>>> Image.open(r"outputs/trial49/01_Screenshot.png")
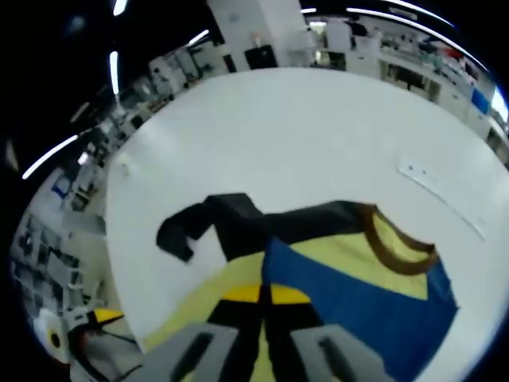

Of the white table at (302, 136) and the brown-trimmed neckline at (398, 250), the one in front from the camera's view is the brown-trimmed neckline.
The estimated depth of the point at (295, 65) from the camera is 172.3 centimeters.
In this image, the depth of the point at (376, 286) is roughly 15.0 centimeters.
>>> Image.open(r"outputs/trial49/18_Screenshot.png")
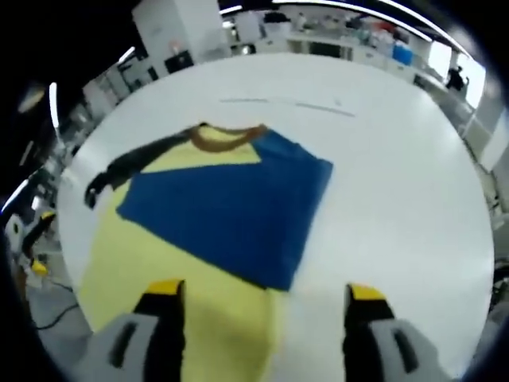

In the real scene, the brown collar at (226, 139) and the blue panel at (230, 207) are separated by 12.2 centimeters, point to point.
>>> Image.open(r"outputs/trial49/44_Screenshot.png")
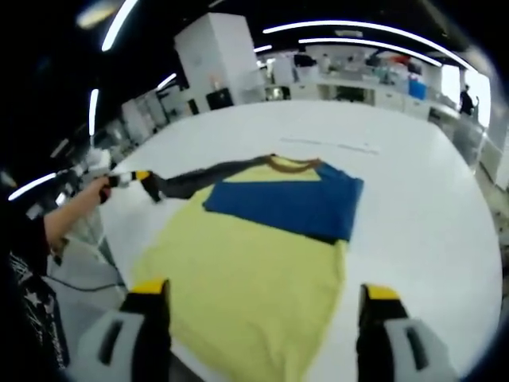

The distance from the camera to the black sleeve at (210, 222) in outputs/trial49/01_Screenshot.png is 26.9 centimeters.
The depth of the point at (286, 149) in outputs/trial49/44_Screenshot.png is 44.8 centimeters.
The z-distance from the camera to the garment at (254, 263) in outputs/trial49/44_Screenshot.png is 23.2 centimeters.
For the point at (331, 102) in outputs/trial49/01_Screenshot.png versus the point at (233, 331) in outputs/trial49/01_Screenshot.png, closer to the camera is the point at (233, 331) in outputs/trial49/01_Screenshot.png.
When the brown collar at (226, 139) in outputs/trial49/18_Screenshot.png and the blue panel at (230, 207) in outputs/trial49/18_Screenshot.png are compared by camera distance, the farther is the brown collar.
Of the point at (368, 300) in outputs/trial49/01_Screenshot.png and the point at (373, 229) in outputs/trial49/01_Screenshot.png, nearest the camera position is the point at (368, 300) in outputs/trial49/01_Screenshot.png.
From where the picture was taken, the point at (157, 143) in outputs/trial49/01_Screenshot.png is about 57.4 centimeters away.
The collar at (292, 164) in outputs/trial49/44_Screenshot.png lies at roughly 37.8 centimeters from the camera.
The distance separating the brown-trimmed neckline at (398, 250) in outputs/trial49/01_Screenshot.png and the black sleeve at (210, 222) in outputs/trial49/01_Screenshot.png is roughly 28.6 centimeters.
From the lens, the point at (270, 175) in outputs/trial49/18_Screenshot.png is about 19.3 centimeters away.
